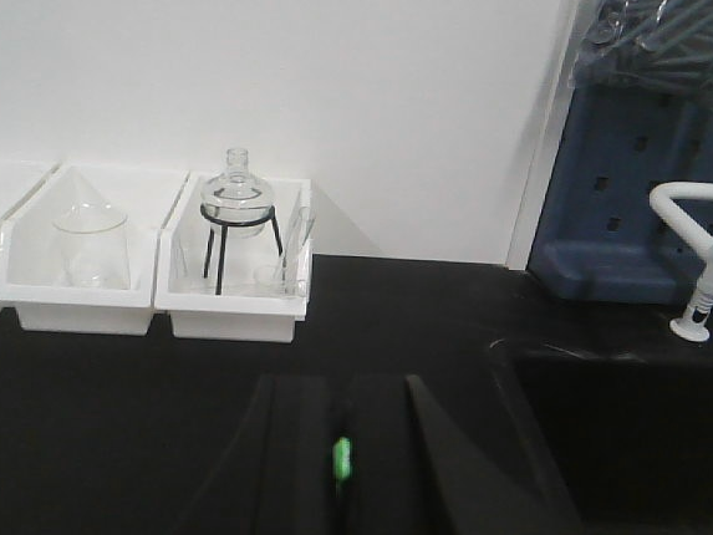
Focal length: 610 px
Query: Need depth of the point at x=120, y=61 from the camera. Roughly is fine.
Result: 71 cm.
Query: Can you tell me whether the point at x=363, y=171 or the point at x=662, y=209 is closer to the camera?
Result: The point at x=662, y=209.
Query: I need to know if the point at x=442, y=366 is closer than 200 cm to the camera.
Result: Yes.
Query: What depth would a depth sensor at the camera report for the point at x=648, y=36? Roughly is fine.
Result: 65 cm.
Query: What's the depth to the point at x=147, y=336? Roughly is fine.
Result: 66 cm.
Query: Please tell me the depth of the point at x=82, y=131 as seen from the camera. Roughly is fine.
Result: 75 cm.
